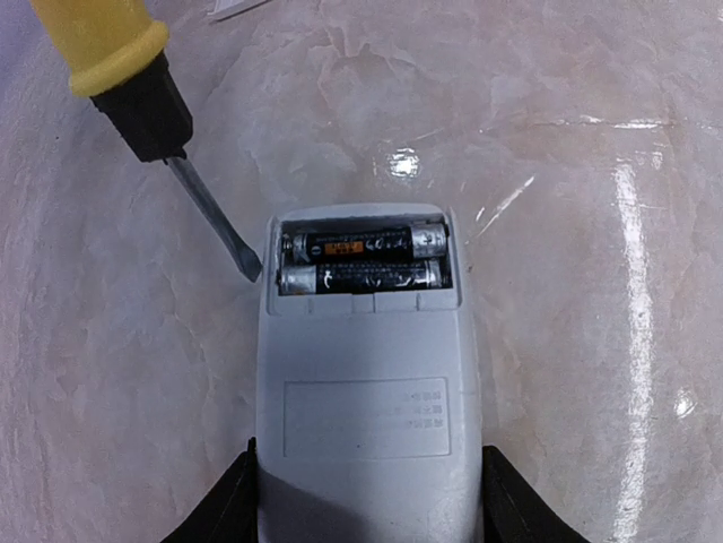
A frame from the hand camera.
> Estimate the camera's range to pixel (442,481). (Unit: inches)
3.1
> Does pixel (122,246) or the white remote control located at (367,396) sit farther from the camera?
pixel (122,246)
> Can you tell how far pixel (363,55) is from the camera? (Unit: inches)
5.8
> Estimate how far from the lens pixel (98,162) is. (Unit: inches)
7.5
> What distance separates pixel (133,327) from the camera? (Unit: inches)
5.9
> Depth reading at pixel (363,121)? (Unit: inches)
5.4
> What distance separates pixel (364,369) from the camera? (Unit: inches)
3.6
